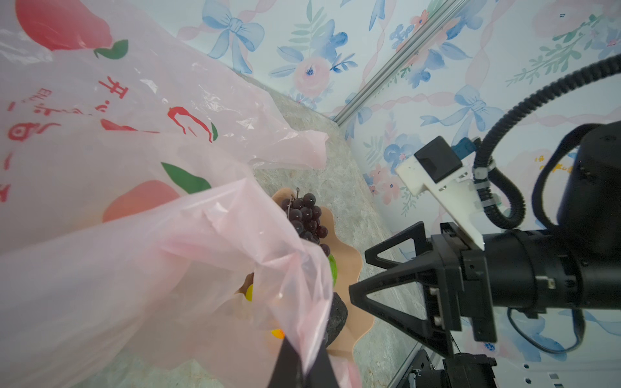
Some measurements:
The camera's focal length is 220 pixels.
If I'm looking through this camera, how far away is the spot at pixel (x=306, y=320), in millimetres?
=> About 82 millimetres
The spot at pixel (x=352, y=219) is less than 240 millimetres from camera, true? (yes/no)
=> No
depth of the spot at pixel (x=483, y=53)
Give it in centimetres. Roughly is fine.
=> About 61 centimetres
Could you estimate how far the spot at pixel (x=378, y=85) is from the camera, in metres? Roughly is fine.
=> About 0.80 metres
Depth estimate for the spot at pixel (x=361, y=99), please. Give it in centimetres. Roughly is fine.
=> About 84 centimetres
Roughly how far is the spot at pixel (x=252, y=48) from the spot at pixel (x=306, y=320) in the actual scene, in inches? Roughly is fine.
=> About 25 inches
